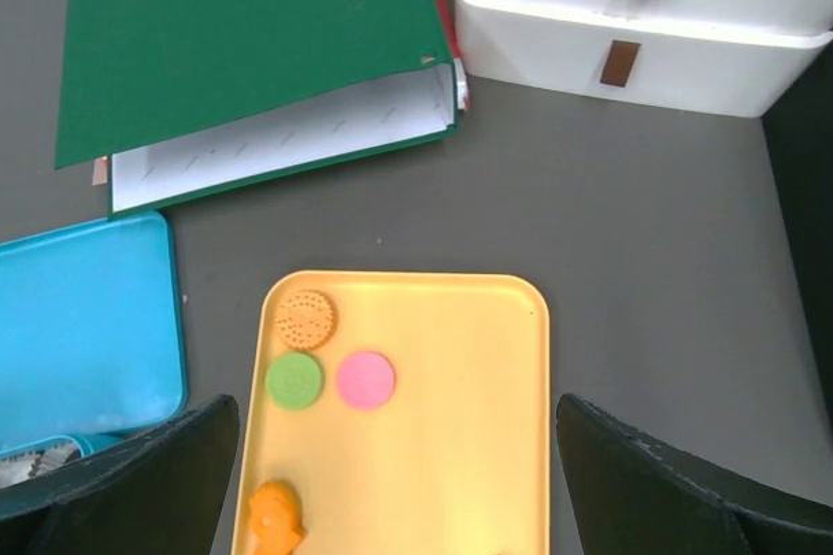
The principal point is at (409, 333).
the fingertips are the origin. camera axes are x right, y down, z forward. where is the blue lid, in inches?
[-10.9, -1.2, 11.7]
